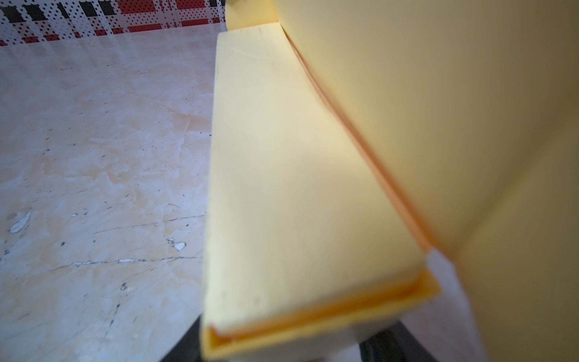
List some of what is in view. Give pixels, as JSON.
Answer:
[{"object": "box", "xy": [298, 188]}]

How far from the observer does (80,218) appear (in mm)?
153

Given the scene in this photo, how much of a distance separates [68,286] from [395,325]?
0.595 feet

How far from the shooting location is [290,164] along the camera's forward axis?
7.6 centimetres

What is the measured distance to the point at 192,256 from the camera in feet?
0.46

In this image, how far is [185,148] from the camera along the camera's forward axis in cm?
20.7

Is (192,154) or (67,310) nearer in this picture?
(67,310)

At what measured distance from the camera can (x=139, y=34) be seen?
417 millimetres

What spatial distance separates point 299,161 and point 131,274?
5.36 inches

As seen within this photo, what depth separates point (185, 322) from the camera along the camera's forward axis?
116mm

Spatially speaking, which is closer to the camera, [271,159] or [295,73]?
[271,159]

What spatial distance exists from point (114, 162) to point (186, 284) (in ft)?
0.46

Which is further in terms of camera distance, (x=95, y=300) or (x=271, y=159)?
(x=95, y=300)

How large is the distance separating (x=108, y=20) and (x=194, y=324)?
2.060 ft

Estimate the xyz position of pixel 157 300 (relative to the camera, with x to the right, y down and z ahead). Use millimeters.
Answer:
(-82, 70, 122)

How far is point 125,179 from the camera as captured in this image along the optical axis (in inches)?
7.04

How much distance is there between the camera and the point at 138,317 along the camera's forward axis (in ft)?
0.38

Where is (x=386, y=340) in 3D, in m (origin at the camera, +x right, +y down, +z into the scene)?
(0.027, 0.045, 0.059)
